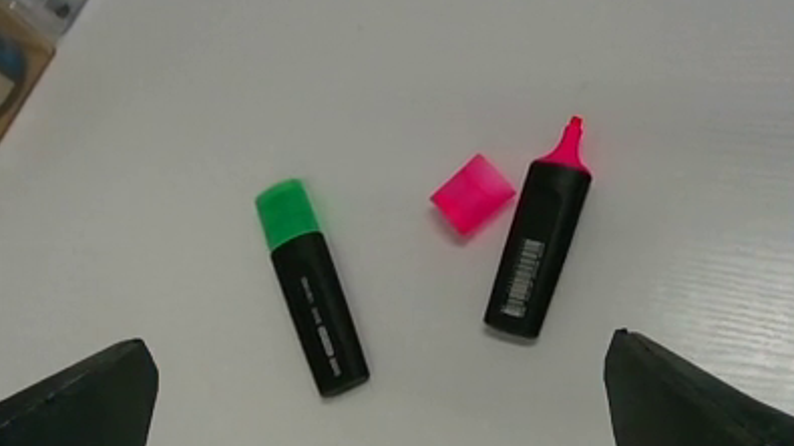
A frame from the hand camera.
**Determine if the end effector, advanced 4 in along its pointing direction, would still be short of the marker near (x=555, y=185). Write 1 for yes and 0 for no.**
1

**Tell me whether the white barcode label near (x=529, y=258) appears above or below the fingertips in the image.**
In the image, the white barcode label near (x=529, y=258) is above the fingertips.

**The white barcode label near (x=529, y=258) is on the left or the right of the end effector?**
Right, that's it.

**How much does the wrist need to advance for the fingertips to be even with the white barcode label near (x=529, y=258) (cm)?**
Approx. 12.6 cm.

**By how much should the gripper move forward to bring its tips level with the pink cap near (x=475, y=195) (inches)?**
About 6.3 in, forward only.

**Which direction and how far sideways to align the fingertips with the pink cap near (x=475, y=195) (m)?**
From here, 0.036 m right.

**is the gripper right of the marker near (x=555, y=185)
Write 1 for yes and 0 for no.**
0

